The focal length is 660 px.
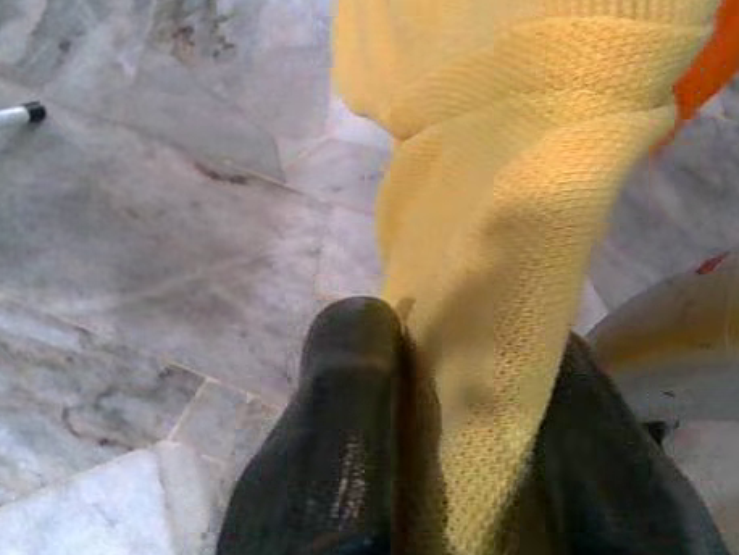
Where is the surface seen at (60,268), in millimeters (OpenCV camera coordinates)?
(-384, -10, 834)

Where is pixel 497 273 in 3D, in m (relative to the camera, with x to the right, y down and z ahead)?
(0.014, 0.000, 0.069)

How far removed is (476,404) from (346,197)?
88.7cm

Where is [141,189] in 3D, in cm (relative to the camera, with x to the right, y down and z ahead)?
(-30.8, -11.8, 90.6)

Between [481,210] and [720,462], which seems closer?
[481,210]

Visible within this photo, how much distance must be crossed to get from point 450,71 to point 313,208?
32.81 inches

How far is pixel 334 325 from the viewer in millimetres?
78

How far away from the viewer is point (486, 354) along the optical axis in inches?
2.62

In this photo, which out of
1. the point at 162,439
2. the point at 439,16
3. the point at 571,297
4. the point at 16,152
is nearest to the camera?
the point at 571,297

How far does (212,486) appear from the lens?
0.728 m

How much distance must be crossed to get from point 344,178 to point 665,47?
0.897 meters

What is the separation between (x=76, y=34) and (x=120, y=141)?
221 millimetres

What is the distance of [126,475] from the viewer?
726 mm

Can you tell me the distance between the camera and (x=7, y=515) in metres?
0.696

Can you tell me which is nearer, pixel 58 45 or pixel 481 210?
pixel 481 210

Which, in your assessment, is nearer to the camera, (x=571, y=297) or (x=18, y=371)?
(x=571, y=297)

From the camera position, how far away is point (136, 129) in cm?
95.3

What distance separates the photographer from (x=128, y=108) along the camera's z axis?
0.971 m

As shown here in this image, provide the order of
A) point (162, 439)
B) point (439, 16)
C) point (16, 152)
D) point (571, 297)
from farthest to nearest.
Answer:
1. point (16, 152)
2. point (162, 439)
3. point (439, 16)
4. point (571, 297)

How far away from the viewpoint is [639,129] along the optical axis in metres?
0.074

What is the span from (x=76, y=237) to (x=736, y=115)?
112.2cm

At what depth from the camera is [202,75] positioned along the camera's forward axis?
102.4 centimetres

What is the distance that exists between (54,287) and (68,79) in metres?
0.344
